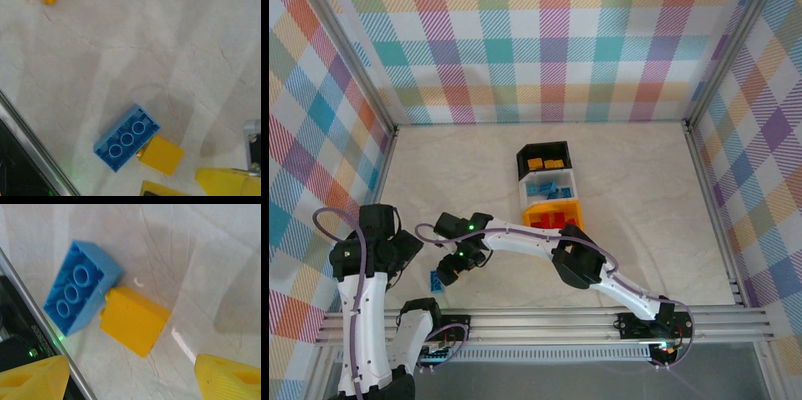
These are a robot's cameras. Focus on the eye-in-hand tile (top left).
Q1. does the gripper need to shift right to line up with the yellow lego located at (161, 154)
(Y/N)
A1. Y.

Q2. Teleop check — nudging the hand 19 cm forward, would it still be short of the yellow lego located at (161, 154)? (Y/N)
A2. N.

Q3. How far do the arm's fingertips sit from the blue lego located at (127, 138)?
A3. About 171 mm.

